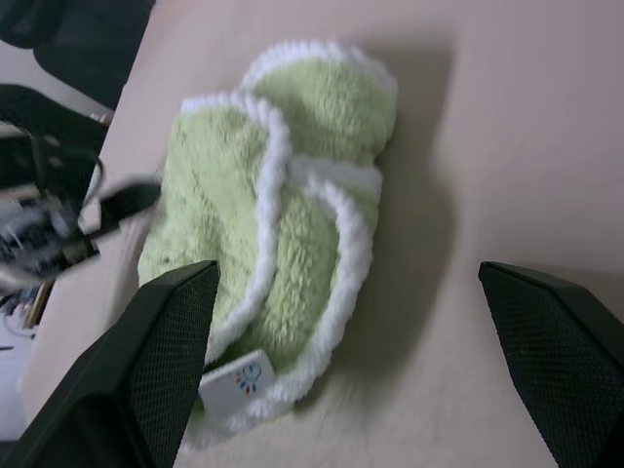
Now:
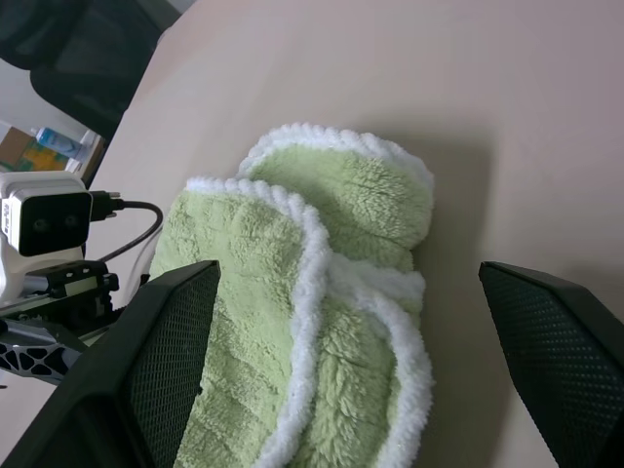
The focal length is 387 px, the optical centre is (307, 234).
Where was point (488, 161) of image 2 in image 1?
[447, 62]
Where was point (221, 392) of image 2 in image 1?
hidden
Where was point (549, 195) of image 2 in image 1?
[500, 84]
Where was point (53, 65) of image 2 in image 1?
[52, 42]
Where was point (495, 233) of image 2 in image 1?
[451, 128]
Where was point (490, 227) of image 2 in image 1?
[446, 124]
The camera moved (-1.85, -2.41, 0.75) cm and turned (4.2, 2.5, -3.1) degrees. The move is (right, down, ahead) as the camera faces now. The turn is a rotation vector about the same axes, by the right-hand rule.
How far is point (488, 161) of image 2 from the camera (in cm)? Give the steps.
In image 1: (447, 62)
Lens distortion: small
Without the rotation = (447, 62) rotated by (-4.2, -2.5, 3.1) degrees = (432, 104)
Disparity in y = 104 − 161 = -57 px
Pixels from centre = 104 − 234 = -130 px
Depth = (focal length × move down − pixels from centre × move ahead) ÷ disparity = (387 × (-2.41) − (-130) × 0.75) ÷ (-57) = (-932.67 − (-97.5)) ÷ (-57) = -835.17 ÷ (-57) = 14.7 cm
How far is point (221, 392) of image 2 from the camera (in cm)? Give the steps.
In image 1: hidden, so can't triangulate
Depth by eye ≈ 13.7 cm
